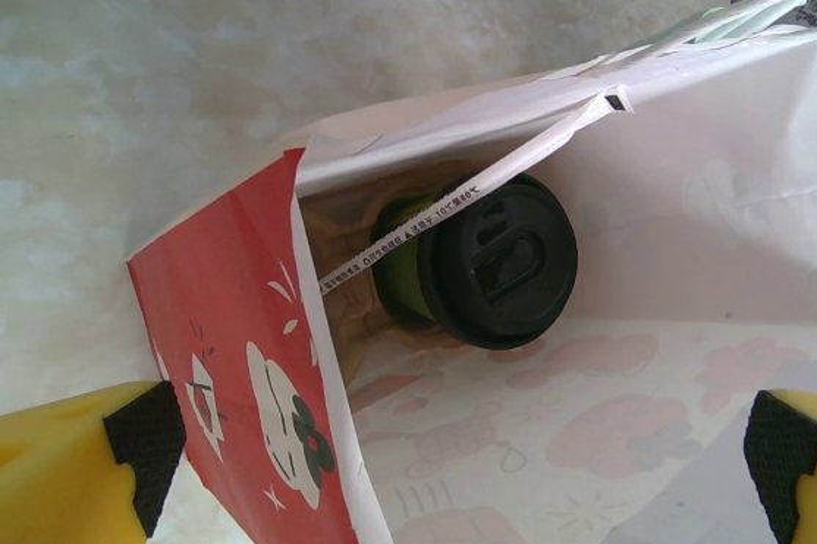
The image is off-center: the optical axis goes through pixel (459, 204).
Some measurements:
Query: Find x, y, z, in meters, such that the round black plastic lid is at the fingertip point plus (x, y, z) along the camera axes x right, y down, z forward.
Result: (0.016, -0.006, 0.174)
